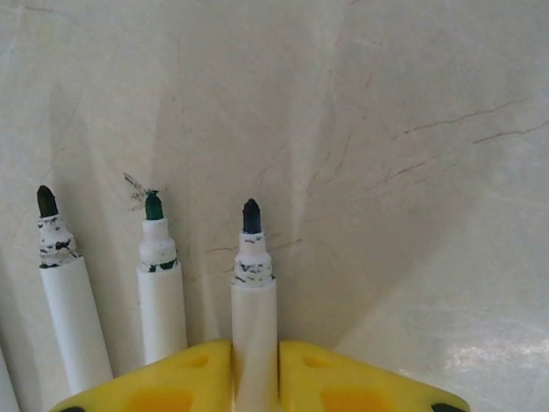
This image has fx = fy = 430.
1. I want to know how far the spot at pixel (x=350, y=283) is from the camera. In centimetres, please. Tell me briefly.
Along the camera's viewing axis, the spot at pixel (x=350, y=283) is 8.8 centimetres out.
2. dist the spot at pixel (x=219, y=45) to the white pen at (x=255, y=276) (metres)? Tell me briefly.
The spot at pixel (x=219, y=45) and the white pen at (x=255, y=276) are 0.045 metres apart.
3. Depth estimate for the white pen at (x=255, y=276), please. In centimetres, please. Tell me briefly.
The camera sees the white pen at (x=255, y=276) at a depth of 8.2 centimetres.
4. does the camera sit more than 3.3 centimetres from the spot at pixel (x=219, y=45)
Yes
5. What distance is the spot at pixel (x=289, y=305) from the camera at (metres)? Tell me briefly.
The z-distance from the camera to the spot at pixel (x=289, y=305) is 0.090 metres.
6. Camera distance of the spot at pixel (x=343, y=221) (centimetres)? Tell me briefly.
From the viewpoint of this photo, the spot at pixel (x=343, y=221) is 8.5 centimetres away.
